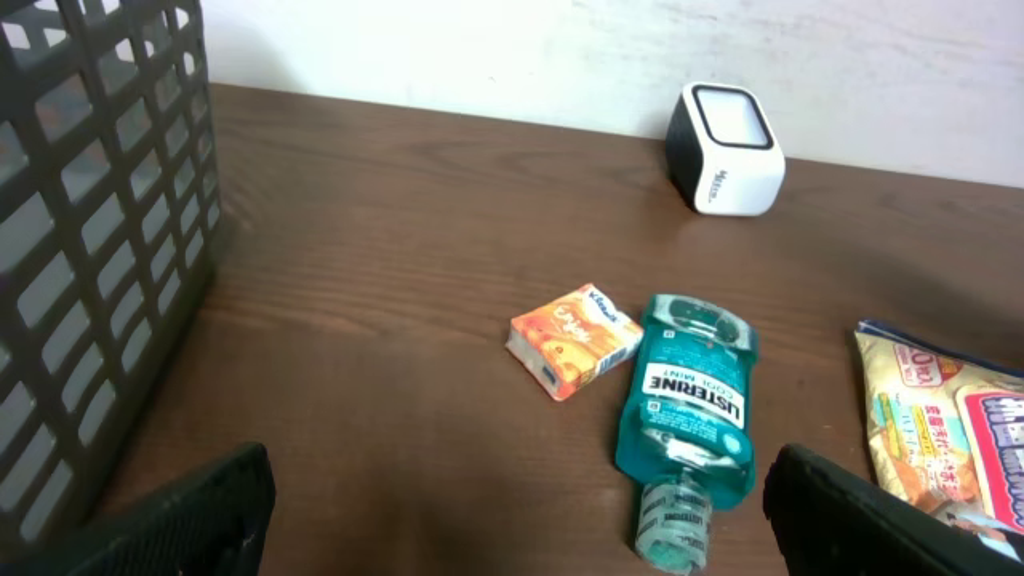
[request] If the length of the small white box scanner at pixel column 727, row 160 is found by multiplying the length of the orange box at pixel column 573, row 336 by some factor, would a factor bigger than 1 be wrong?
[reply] no
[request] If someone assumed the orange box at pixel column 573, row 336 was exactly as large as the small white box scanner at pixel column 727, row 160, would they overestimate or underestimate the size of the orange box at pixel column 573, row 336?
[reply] overestimate
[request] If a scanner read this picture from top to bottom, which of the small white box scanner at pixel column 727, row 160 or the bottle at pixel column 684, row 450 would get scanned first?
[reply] the small white box scanner
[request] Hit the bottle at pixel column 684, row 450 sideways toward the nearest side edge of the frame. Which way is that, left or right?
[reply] right
